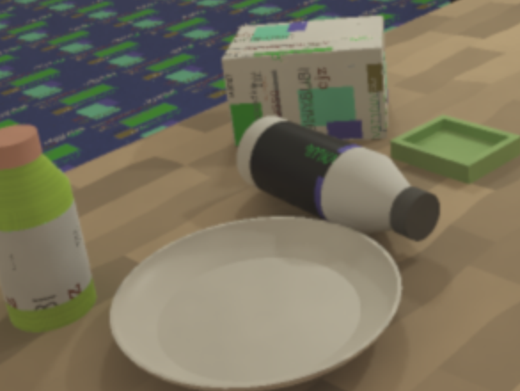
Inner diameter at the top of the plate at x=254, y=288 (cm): 15.3 cm
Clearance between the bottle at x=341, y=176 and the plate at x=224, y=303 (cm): 0.6 cm
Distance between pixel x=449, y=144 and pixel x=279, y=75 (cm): 14.1 cm
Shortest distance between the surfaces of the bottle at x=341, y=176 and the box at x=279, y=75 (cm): 5.2 cm
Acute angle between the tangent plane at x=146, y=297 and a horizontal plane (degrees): 31 deg
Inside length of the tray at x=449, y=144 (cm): 6.1 cm
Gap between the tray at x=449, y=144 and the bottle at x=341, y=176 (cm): 6.1 cm
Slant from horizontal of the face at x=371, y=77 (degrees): 90 deg
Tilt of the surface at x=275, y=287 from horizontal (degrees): 0 deg
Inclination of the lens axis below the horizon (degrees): 27 deg
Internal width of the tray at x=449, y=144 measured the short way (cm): 5.0 cm
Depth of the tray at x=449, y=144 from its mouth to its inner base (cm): 0.9 cm
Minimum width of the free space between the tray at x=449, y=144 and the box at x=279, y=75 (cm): 2.6 cm
